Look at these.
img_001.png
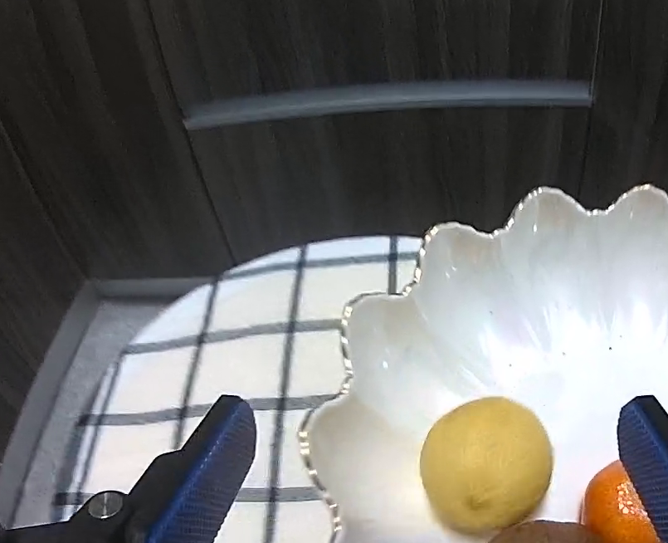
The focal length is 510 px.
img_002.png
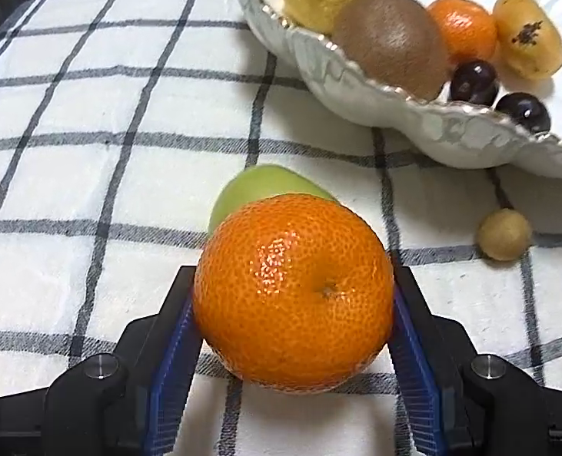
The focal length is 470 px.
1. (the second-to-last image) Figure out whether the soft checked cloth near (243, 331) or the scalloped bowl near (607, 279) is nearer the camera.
The scalloped bowl
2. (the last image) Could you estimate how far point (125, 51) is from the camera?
~263 mm
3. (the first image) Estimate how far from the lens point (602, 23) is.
~523 mm
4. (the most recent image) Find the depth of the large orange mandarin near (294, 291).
~95 mm
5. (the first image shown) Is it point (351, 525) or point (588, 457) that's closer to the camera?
Point (351, 525)
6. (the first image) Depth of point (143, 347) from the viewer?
~332 mm
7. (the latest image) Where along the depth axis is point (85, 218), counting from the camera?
~196 mm
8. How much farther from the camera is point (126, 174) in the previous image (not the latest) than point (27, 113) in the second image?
583 mm
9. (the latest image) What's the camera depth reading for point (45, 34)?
~274 mm
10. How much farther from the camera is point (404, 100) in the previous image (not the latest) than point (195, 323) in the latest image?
550 mm
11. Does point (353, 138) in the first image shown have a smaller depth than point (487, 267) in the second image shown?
No
